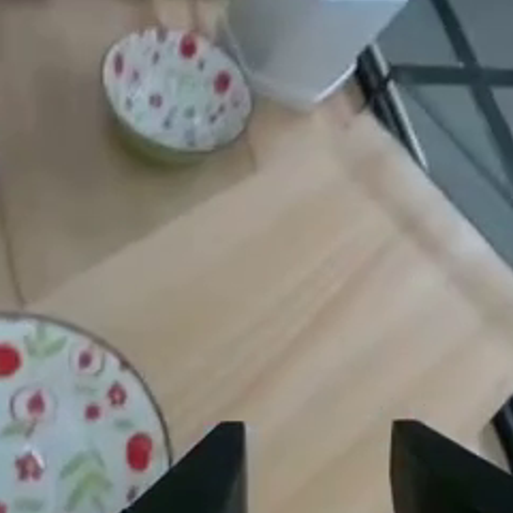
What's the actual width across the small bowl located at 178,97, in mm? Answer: around 113 millimetres
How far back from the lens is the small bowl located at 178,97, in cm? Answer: around 58.4 centimetres
